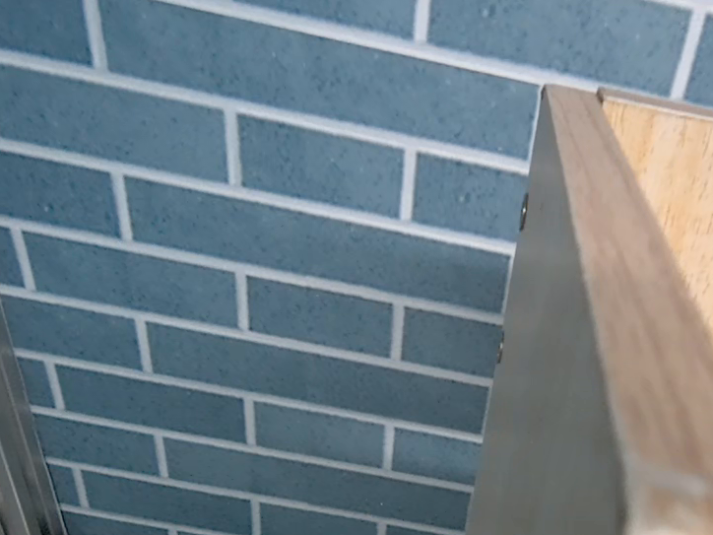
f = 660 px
Question: Need to know if the surface at 414,296 is further from the camera than the surface at 415,0.
Answer: yes

Question: Let me know the depth of the surface at 650,257. In cm, please. Tell me briefly.
Answer: 7.4 centimeters, roughly.

Question: Tell me the distance between the camera and the surface at 348,183. In cm, please. Tell me briefly.
Answer: Roughly 37.6 centimeters from the viewpoint.

Question: Estimate the camera's range to the surface at 434,445. In cm, please. Tell me briefly.
Answer: Close to 43.0 centimeters.

Question: Let me check the distance from the surface at 434,445 to the surface at 520,133. In cm, please. Answer in a sentence.
Answer: The distance is about 19.8 centimeters.

Question: The surface at 520,133 farther than the surface at 699,134 by (cm)? Tell me briefly.
Answer: 19.4 centimeters farther.

Question: Please compute the straight-line distance between the surface at 348,183 and the surface at 414,296. In cm, please. Tell me briefly.
Answer: Just about 6.7 centimeters.

